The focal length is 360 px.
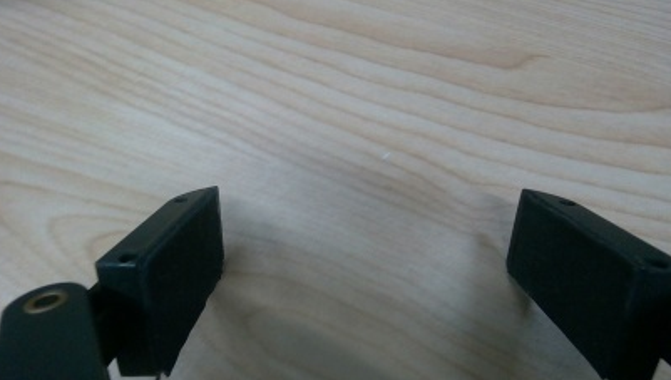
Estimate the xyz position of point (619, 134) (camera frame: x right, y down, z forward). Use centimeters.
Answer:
(9.7, -1.9, 12.5)

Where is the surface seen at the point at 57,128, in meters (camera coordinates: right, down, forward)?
(-0.096, -0.021, 0.123)

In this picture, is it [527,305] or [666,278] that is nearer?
[666,278]

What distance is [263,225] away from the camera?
0.11 m

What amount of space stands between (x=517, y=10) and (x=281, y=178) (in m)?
0.12

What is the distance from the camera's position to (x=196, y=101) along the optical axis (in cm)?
12.9

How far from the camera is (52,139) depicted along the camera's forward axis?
12.1 cm

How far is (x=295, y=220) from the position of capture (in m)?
0.11

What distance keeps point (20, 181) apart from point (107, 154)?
2.7 centimetres

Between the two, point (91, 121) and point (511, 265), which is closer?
point (511, 265)

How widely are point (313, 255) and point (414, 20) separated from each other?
4.22 inches

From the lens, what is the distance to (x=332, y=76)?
13.5 centimetres

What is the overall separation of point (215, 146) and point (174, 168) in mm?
15

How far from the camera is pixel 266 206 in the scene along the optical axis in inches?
4.34

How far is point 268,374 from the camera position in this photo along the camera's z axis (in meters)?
0.09

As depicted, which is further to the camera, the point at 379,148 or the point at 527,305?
the point at 379,148

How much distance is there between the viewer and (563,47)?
0.14 meters

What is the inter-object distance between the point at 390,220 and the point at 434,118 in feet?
0.14

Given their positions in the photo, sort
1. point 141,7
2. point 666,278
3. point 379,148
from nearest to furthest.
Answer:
point 666,278 → point 379,148 → point 141,7

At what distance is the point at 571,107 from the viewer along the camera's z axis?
0.13 meters

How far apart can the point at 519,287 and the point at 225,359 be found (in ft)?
0.27

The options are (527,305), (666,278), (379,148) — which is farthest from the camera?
(379,148)

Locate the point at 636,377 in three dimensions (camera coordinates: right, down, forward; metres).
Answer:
(0.053, 0.033, 0.065)
